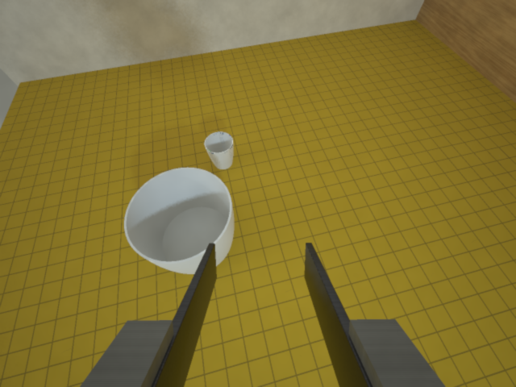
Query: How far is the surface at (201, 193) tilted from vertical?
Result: 7 degrees
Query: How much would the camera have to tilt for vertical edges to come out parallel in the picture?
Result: 59 degrees
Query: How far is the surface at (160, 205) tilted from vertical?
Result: 6 degrees
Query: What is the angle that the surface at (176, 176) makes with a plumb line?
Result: 1 degree
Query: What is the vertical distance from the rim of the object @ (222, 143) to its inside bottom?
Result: 5.5 cm
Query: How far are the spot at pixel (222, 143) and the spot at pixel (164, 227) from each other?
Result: 18.8 cm
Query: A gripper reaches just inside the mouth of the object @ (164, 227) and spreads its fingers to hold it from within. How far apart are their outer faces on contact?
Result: 13.3 cm
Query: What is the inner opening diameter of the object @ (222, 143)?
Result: 4.9 cm
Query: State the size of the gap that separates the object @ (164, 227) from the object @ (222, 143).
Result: 6.9 cm
